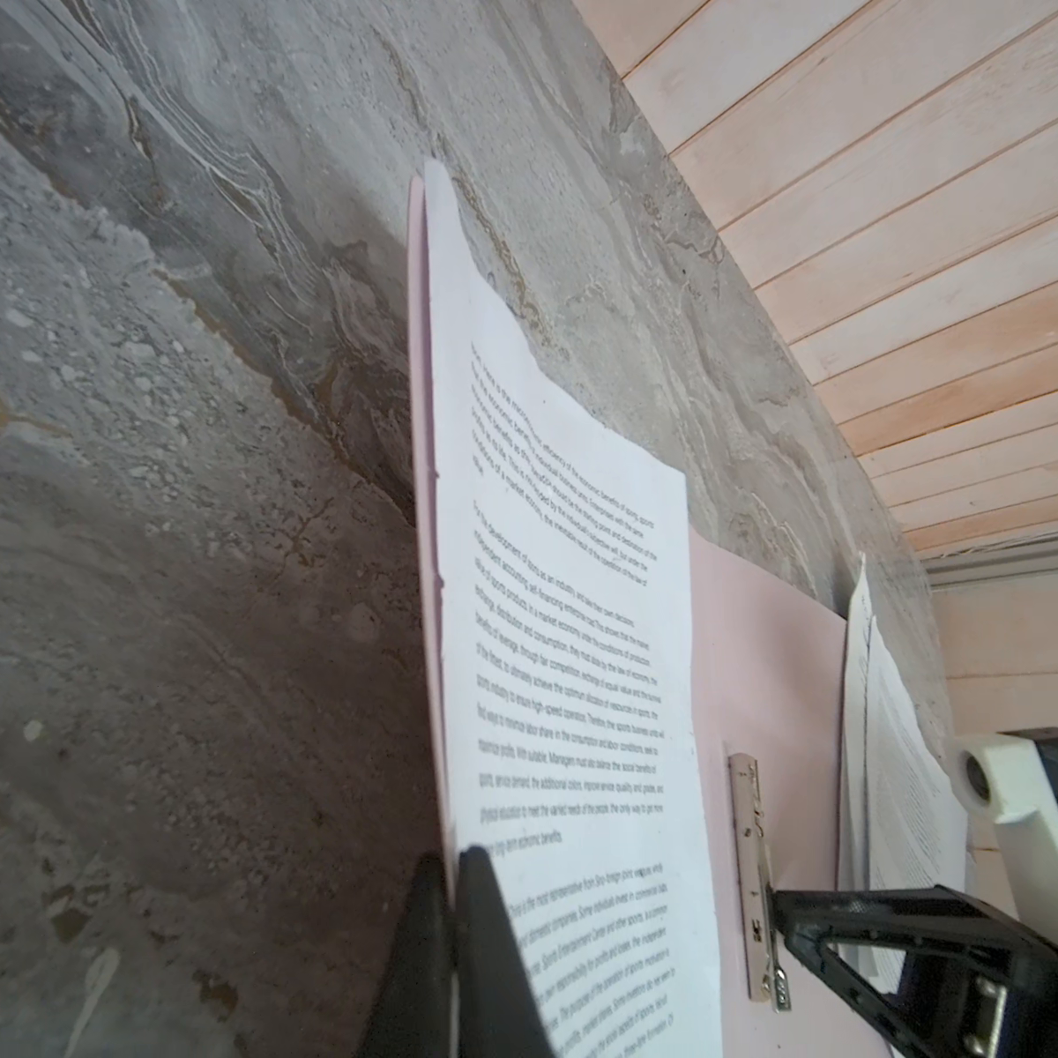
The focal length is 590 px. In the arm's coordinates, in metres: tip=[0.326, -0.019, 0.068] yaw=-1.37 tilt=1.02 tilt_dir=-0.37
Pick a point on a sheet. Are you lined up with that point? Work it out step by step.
Sheet: pixel (559, 509)
Where the gripper would land, going straight down: (274, 853)
Error right in the image ≈ 0.089 m
Error up in the image ≈ 0.098 m
Image right, in the arm's axes = (cos(yaw), sin(yaw)) = (cos(-1.37), sin(-1.37)) = (0.199, -0.980)
Image up, in the arm's axes = (-sin(yaw), cos(yaw)) = (0.980, 0.199)
Move = error right * image right + error up * image up = 0.089 * (0.199, -0.980) + 0.098 * (0.980, 0.199) = (0.114, -0.068) m
Goal = tip + move = (0.326, -0.019) + (0.114, -0.068) = (0.440, -0.087) m
Length of the move = sqrt(0.114^2 + (-0.068)^2) = 0.133 m
Lined up (within 0.02 m)? 0.133 >= 0.02, so no
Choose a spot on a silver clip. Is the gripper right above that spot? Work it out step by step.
Silver clip: pixel (764, 972)
Where the gripper would land, going straight down: (274, 853)
Error right in the image ≈ 0.246 m
Error up in the image ≈ -0.065 m
Image right, in the arm's axes = (cos(yaw), sin(yaw)) = (cos(-1.37), sin(-1.37)) = (0.199, -0.980)
Image up, in the arm's axes = (-sin(yaw), cos(yaw)) = (0.980, 0.199)
Move = error right * image right + error up * image up = 0.246 * (0.199, -0.980) + (-0.065) * (0.980, 0.199) = (-0.015, -0.254) m
Goal = tip + move = (0.326, -0.019) + (-0.015, -0.254) = (0.311, -0.273) m
Length of the move = sqrt((-0.015)^2 + (-0.254)^2) = 0.254 m
Lined up (within 0.02 m)? 0.254 >= 0.02, so no
